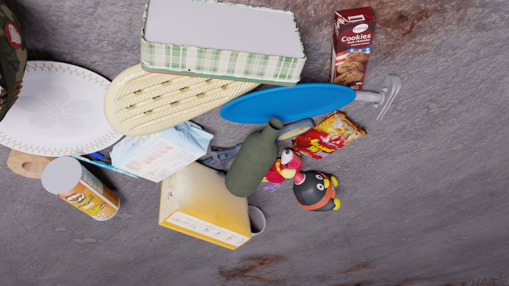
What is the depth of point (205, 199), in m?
0.742
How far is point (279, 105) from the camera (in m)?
0.597
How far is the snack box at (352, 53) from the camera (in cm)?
56.8
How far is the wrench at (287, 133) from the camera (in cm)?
76.4
